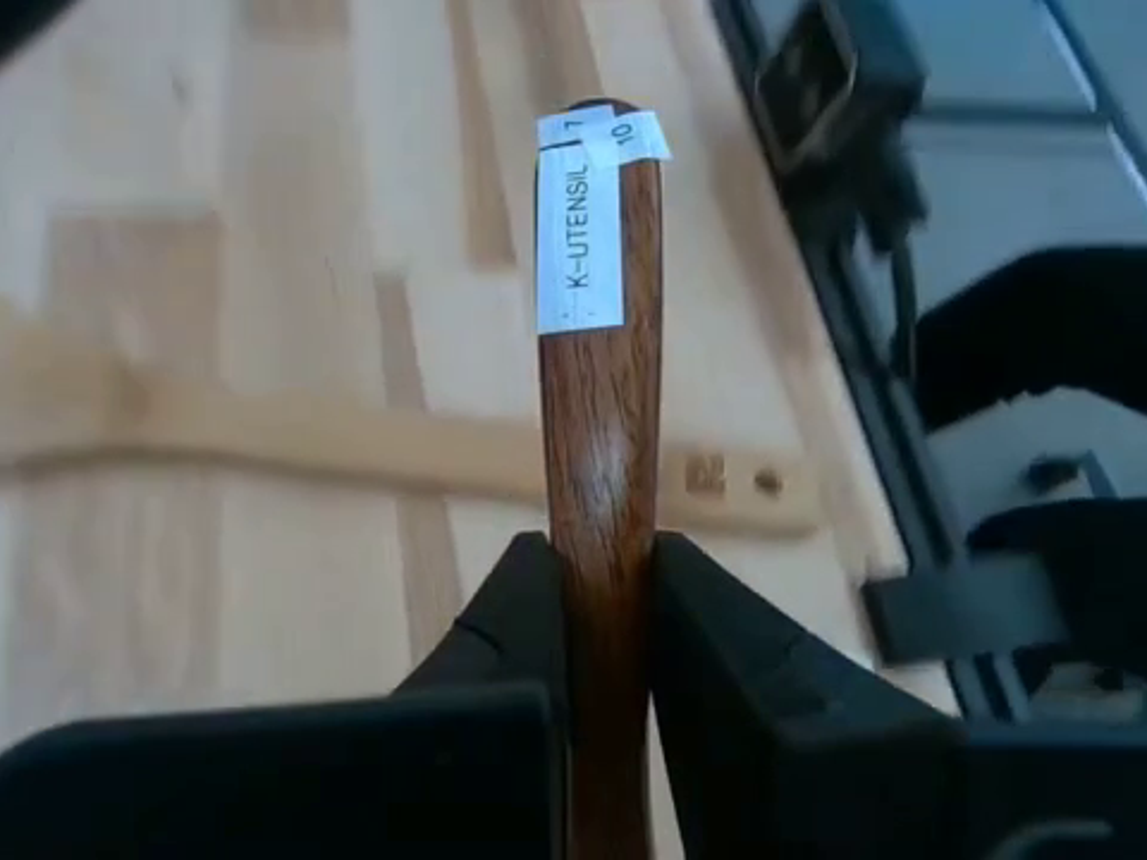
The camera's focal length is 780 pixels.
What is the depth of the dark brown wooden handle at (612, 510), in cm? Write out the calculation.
Actual span: about 1.3 cm
Opposite edges: (550, 510), (653, 510)
Span in the image = 653 - 550 = 103 px
Distance = focal length * actual span / span in the image = 780 * 1.3 / 103 = 9.8 cm
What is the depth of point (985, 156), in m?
1.620
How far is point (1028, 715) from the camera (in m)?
0.210
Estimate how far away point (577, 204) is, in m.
0.112
